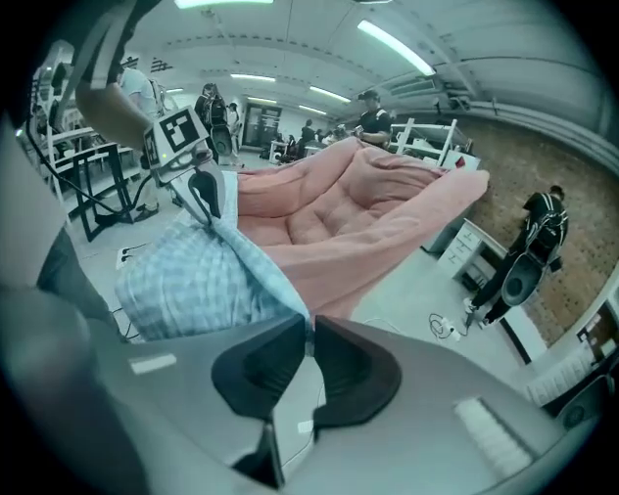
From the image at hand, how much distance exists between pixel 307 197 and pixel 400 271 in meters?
1.36

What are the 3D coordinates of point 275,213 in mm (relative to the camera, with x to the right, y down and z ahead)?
(-147, -146, 619)

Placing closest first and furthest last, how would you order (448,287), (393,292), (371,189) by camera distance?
(371,189), (393,292), (448,287)

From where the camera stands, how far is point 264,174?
1.940ft

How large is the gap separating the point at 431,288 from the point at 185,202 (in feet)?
6.56

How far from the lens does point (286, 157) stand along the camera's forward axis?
15.115ft

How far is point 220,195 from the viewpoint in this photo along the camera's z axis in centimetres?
25.6

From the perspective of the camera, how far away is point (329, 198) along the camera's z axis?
23.21 inches

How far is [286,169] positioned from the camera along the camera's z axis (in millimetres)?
613

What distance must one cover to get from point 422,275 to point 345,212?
1627 millimetres

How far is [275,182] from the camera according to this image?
59.7cm

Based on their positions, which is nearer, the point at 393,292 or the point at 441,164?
the point at 393,292

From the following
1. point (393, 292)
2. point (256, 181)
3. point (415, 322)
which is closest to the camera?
point (256, 181)

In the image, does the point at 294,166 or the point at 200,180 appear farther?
the point at 294,166

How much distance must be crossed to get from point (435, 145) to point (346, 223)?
338.4cm

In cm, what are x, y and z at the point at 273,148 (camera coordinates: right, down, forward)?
(-131.4, -359.1, 464.1)

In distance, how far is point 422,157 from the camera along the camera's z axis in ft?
6.40

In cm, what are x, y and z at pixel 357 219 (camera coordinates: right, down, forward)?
(15.4, -9.0, 45.8)

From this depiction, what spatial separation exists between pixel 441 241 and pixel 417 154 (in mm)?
1611

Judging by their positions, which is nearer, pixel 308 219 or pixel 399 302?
pixel 308 219

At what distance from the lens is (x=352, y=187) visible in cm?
52.0

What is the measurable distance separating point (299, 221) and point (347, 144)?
0.43m

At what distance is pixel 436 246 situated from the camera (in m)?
1.89
